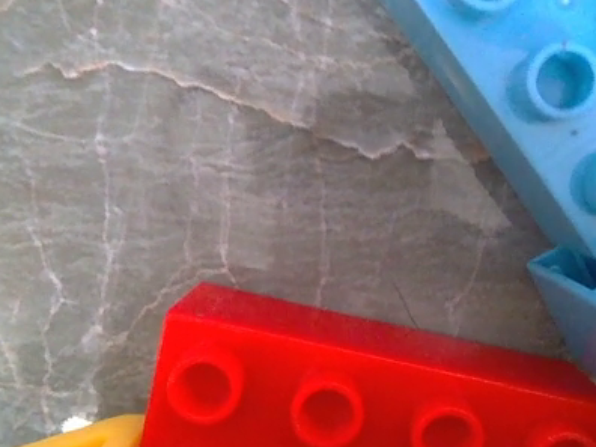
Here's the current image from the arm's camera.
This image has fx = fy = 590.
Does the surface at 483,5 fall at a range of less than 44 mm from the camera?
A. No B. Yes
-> A
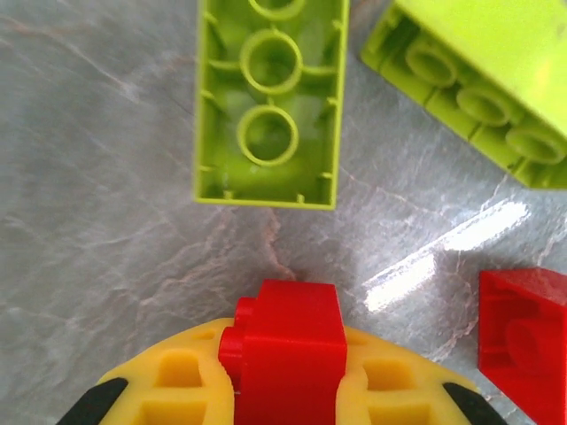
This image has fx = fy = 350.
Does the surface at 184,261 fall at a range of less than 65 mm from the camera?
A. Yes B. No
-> B
